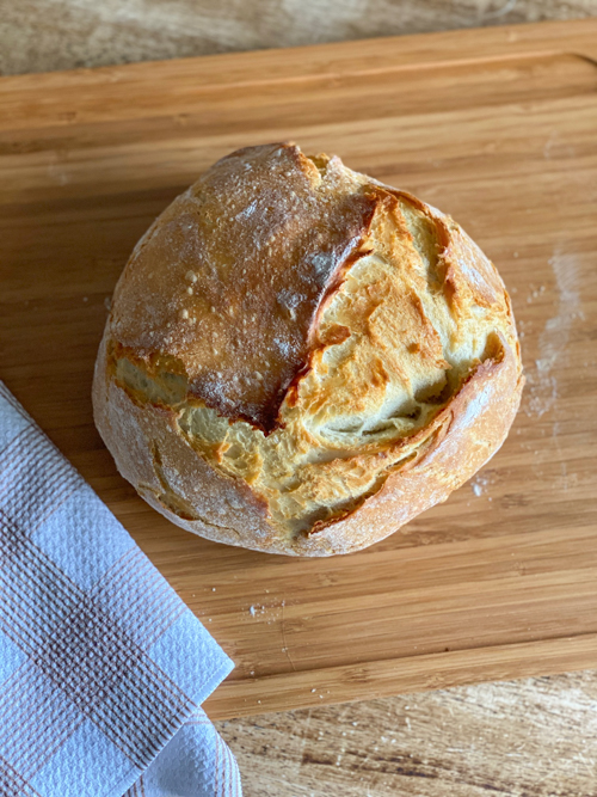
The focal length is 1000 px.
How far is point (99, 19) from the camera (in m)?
0.640
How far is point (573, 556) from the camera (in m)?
0.598
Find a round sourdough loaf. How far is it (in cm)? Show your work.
Pixel: (305, 359)
Endpoints: (97, 376), (516, 337)
Size in the image = sqrt((516 - 97)**2 + (376 - 337)**2) = 421 px
True size ~ 21.0 cm
Depth = focal length * true size / size in the image = 1000 * 21.0 / 421 = 49.9 cm
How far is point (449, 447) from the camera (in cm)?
50.3
